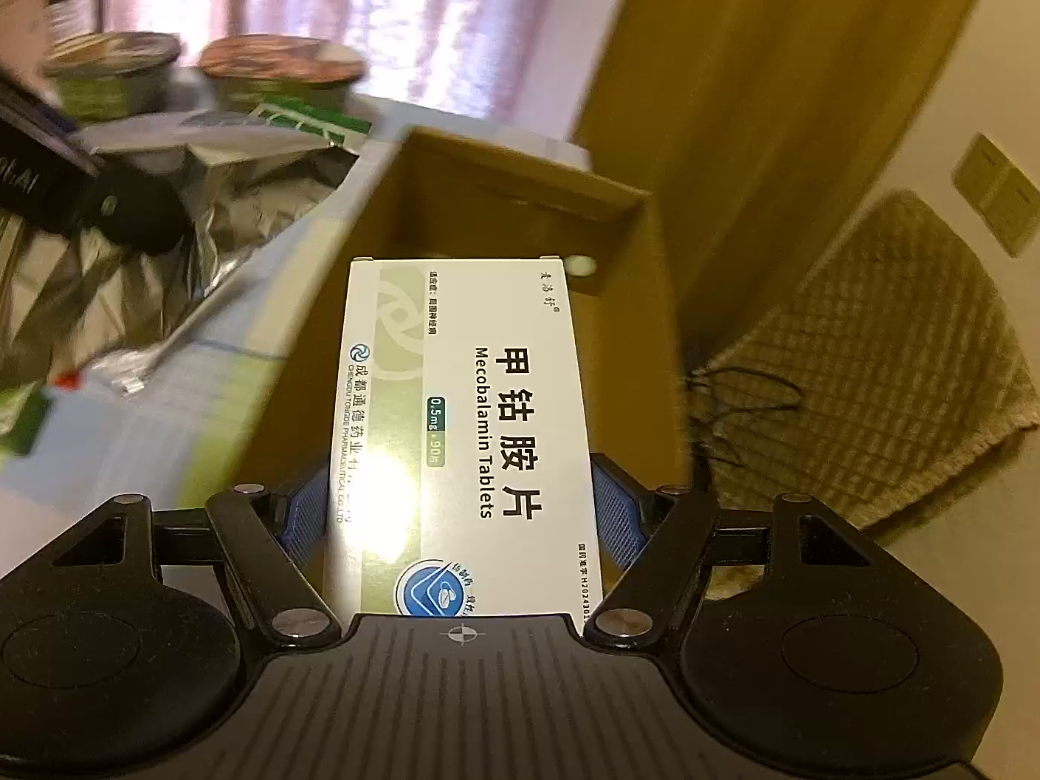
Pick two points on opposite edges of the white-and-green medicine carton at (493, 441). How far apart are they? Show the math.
Real size ≈ 6.2 cm
Edges: (333, 437), (587, 444)
Size in pixels = √((587 − 333)² + (444 − 437)²) = 254 px
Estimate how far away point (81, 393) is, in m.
0.35
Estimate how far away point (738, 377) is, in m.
0.84
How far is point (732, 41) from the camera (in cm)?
58.2
